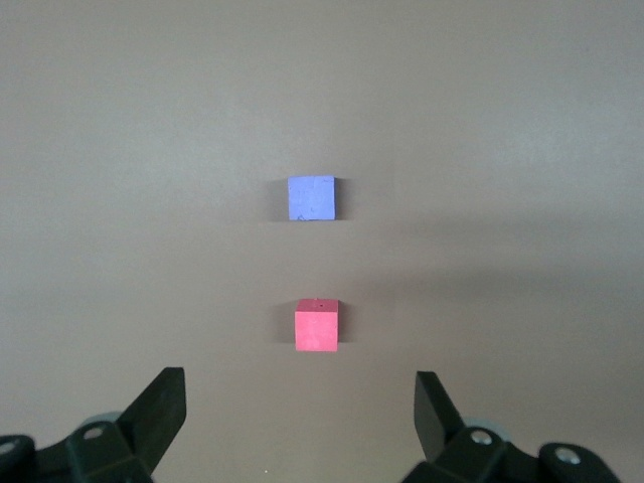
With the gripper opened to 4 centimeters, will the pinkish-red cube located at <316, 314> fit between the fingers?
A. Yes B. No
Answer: B
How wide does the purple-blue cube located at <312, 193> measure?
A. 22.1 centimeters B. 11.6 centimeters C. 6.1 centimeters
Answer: C
